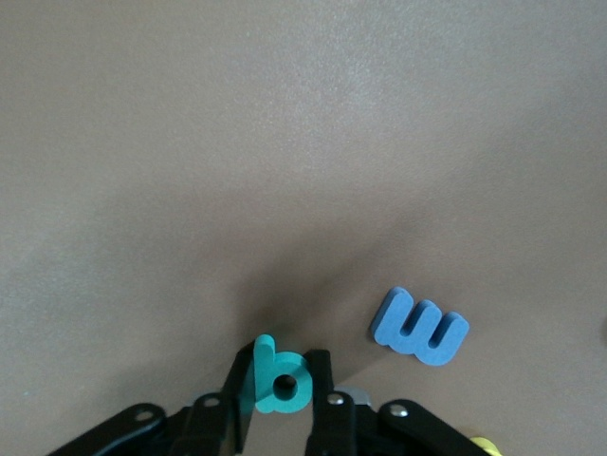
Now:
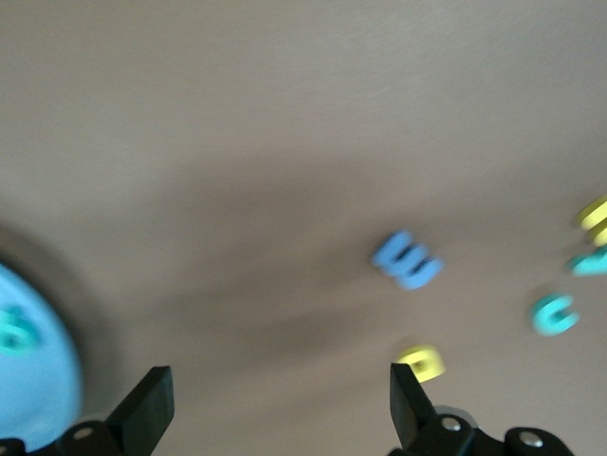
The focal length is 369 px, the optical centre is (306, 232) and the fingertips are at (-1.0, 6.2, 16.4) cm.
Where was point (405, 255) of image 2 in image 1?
[417, 321]
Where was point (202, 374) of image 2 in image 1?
out of view
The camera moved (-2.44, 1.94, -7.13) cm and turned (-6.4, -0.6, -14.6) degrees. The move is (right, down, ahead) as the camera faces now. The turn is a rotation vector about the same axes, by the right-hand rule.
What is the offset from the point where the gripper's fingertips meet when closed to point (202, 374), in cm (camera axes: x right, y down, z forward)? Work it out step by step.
Same point in image 1: out of view, so can't triangulate
Depth ≈ 25.9 cm
Right of the camera ≈ -7.4 cm
Down from the camera ≈ 10.1 cm
Offset = (right, down, depth) - fingertips = (-7.4, 10.1, 25.9) - (-1.0, 6.2, 16.4) = (-6.4, 3.9, 9.5) cm
Is that point where the fingertips would close? no
